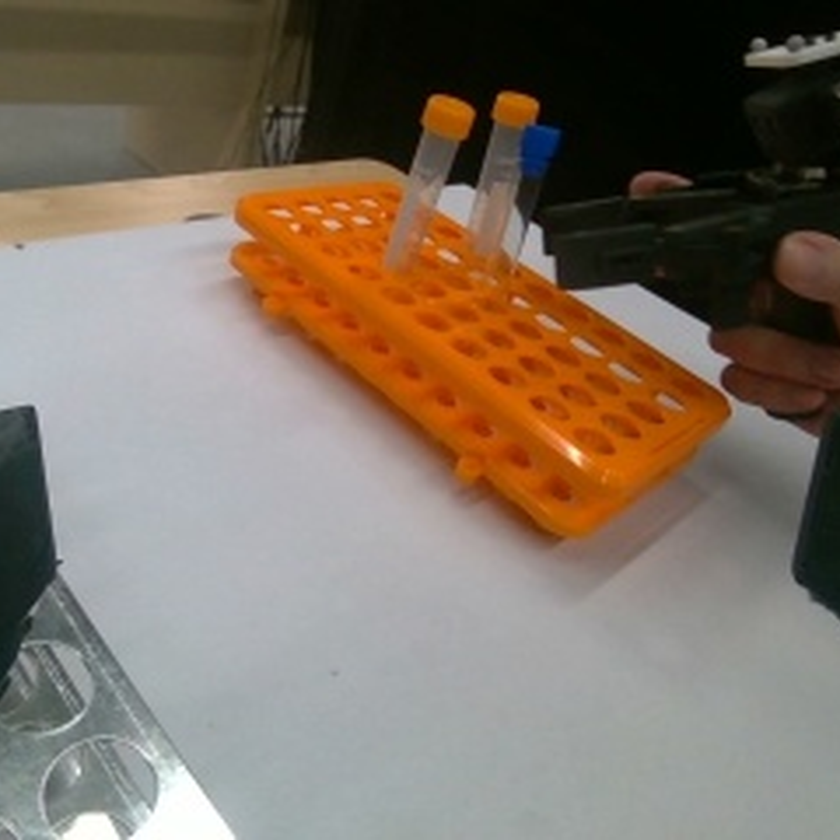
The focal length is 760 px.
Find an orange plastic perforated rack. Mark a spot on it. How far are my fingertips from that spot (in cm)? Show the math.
Where the fingertips would meet: at (410, 433), depth ≈ 11.2 cm
Orange plastic perforated rack: at (572, 414), depth ≈ 30.9 cm
Ahead = object depth − fingertip depth = 30.9 − 11.2 = 19.7 cm
Right of the fingertips ≈ 8.3 cm
Down from the fingertips ≈ -0.4 cm
Distance = √(ahead² + right² + down²) = √(19.7² + 8.3² + (-0.4)²) = 21.4 cm
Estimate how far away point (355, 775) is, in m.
0.22
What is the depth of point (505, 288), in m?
0.39
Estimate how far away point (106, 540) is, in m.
0.26
